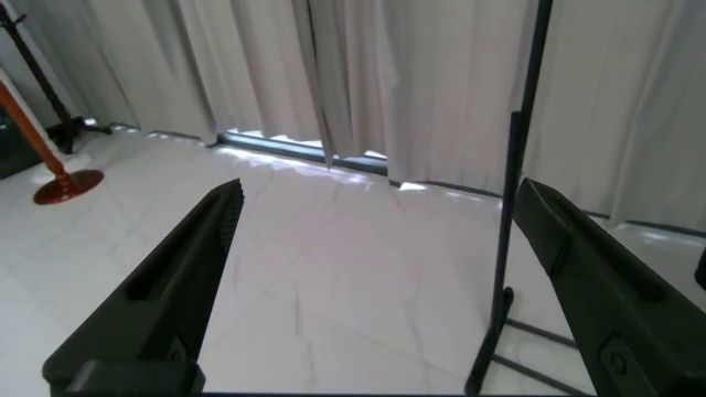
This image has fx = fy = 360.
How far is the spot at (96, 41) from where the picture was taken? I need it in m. 2.44
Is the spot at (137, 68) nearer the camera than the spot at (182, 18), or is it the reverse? spot at (182, 18)
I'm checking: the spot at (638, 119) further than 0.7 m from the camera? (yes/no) yes
